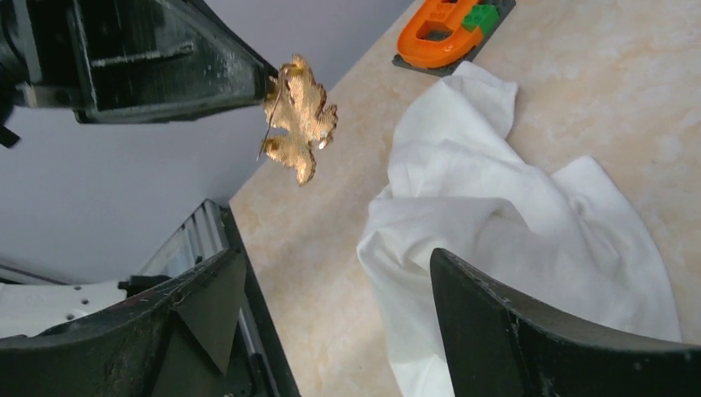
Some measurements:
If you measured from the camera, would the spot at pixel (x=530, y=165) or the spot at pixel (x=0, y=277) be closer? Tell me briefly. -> I'd say the spot at pixel (x=530, y=165).
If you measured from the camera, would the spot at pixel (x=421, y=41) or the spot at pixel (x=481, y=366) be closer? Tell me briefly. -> I'd say the spot at pixel (x=481, y=366).
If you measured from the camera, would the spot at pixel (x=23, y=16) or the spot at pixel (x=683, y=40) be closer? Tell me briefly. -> I'd say the spot at pixel (x=23, y=16).
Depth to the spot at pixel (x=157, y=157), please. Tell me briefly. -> Roughly 25.6 in.
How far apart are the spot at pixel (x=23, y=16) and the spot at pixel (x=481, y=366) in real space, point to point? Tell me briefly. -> Approximately 8.5 in.
